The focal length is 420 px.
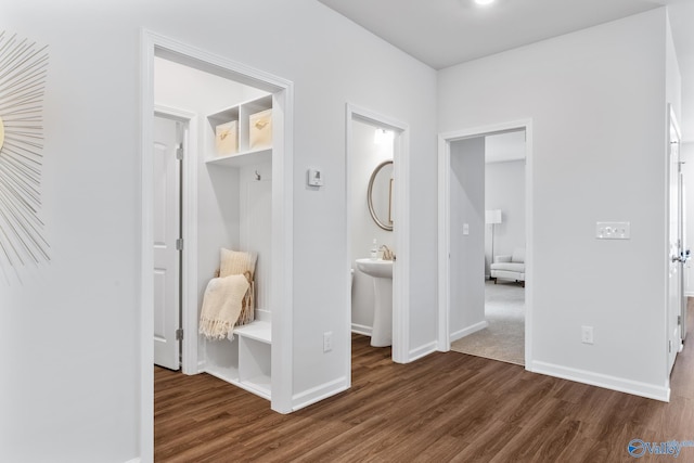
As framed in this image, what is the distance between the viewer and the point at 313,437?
232 cm

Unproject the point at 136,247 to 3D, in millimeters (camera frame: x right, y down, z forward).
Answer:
(-972, 75, 1921)

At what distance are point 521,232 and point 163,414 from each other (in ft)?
26.4

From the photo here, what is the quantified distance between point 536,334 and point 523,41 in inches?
94.6

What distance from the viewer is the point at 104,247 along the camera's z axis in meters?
1.83

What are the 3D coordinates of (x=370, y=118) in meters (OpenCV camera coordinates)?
(0.18, -0.89, 3.28)

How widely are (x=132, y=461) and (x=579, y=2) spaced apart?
12.3ft

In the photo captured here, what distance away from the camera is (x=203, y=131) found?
340 cm

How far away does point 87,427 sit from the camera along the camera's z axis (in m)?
1.77

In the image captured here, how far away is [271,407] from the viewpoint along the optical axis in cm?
269

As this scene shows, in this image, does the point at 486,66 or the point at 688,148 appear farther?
the point at 688,148

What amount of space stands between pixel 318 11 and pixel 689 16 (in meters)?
2.62

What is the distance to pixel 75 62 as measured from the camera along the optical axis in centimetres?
175

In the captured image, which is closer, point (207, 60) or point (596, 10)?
point (207, 60)

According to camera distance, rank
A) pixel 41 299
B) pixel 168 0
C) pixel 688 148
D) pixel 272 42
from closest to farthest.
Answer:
pixel 41 299
pixel 168 0
pixel 272 42
pixel 688 148

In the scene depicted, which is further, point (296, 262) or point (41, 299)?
point (296, 262)

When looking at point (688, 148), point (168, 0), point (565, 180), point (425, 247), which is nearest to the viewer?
point (168, 0)

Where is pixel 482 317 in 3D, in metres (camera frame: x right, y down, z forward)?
(1.57, 0.99, 4.83)

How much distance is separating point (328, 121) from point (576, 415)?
250 cm

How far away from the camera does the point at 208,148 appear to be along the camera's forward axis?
341cm

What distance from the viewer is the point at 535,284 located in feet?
11.2

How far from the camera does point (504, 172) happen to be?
9.19 m

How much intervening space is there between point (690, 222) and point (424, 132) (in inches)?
228
